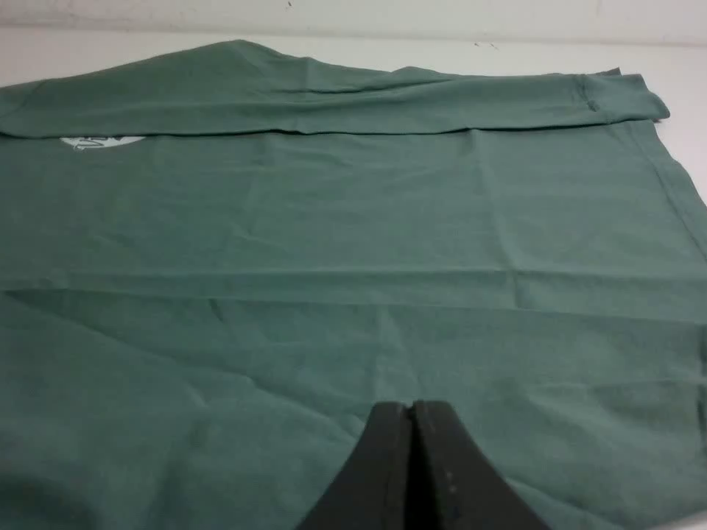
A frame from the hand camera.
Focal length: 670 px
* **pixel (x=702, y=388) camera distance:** 31.1 cm
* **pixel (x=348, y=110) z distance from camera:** 59.0 cm
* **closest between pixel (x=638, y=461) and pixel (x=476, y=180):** Pixel (x=638, y=461)
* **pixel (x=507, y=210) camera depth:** 45.1 cm
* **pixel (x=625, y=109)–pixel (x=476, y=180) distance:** 18.7 cm
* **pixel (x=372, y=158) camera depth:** 51.8 cm
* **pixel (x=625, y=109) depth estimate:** 57.4 cm
